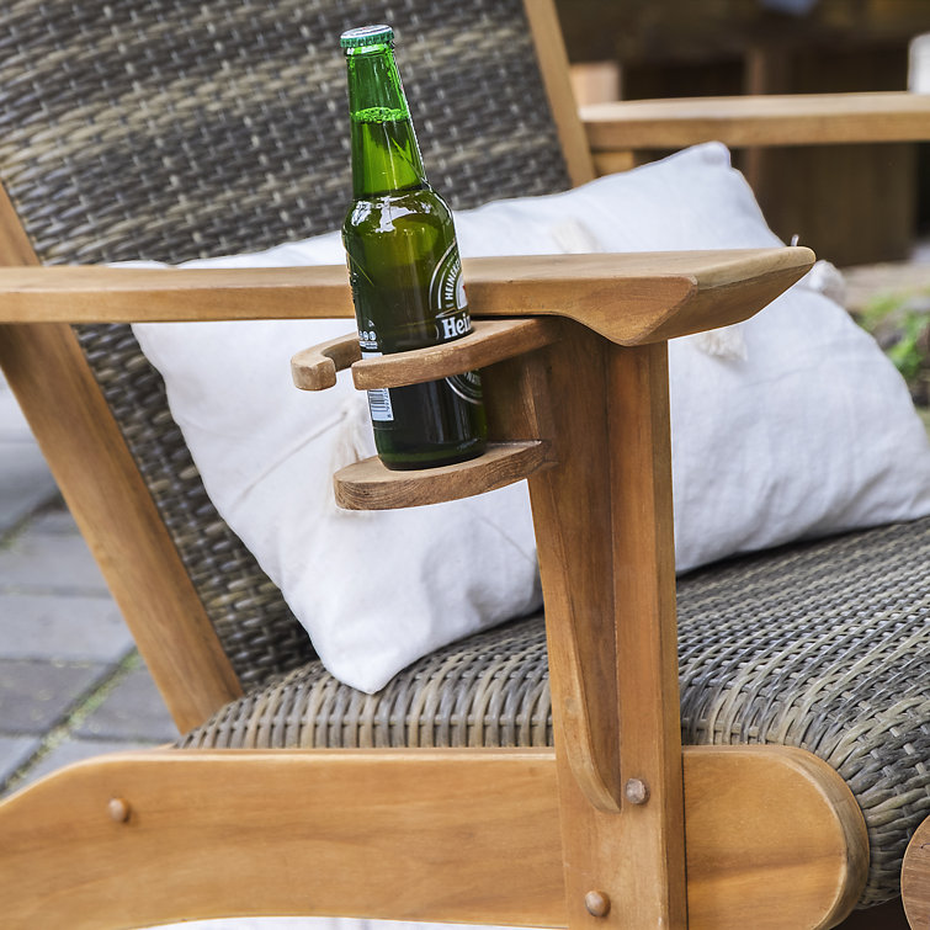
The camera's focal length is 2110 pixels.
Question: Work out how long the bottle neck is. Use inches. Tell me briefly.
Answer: Around 3.1 inches long.

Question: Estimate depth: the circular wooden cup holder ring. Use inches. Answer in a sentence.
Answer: The depth is 40.6 inches.

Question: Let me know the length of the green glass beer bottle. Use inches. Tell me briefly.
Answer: Roughly 9.0 inches at its longest.

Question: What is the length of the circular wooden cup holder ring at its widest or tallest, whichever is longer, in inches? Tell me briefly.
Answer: Roughly 5.2 inches.

